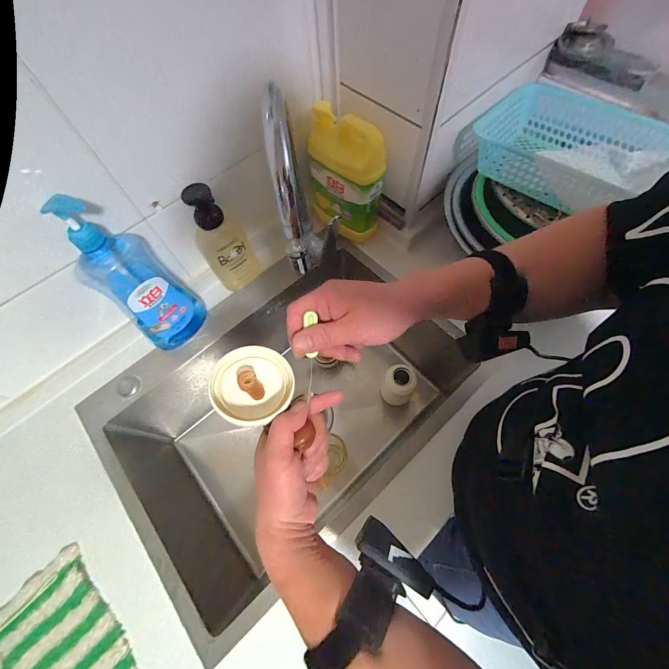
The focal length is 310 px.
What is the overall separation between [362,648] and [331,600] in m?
0.034

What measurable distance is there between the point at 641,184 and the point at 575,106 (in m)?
0.173

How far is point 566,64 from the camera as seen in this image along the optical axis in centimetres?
53.3

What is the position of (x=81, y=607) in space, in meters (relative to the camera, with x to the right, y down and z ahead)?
(-0.337, 0.364, 0.414)

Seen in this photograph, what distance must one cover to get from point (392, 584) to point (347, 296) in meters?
0.245

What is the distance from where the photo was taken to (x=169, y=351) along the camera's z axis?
1.894 ft

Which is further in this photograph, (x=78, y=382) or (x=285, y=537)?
(x=78, y=382)

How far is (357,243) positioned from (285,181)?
325 millimetres

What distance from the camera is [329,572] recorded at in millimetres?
254

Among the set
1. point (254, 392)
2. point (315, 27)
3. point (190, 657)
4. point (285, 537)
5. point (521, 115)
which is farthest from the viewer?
point (521, 115)

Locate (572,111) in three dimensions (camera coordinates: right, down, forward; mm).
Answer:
(407, -383, 533)

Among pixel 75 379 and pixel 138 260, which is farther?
pixel 75 379

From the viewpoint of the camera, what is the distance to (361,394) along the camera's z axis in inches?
28.25

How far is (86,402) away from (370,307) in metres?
0.554

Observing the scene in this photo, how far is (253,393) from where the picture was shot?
0.311m

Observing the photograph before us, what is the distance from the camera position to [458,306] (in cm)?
29.5

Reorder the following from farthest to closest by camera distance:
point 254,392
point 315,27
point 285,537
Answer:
point 315,27 > point 254,392 > point 285,537

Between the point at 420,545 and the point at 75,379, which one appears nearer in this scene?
the point at 420,545

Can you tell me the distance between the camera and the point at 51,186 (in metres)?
0.404

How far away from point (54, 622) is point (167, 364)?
0.366 metres

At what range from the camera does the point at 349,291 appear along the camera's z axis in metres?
0.289

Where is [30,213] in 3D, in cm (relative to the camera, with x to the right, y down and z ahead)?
(-40.0, -15.9, 40.9)

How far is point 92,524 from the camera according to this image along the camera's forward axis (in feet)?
1.554
